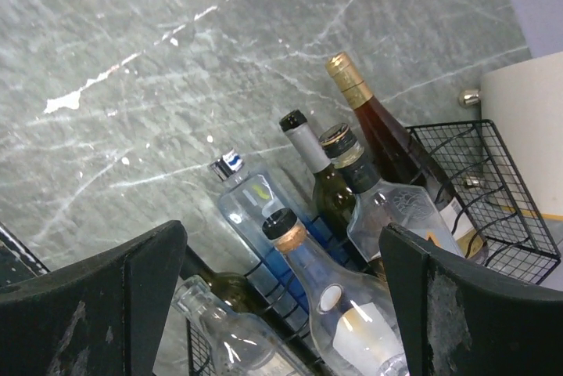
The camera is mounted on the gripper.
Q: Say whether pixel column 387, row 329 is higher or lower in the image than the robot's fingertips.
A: Lower.
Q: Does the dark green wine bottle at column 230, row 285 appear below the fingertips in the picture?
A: Yes.
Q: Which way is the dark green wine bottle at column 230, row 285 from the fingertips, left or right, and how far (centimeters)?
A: Left: 6.5 centimeters.
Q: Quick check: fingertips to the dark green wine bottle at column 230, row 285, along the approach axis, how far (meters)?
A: 0.072 meters.
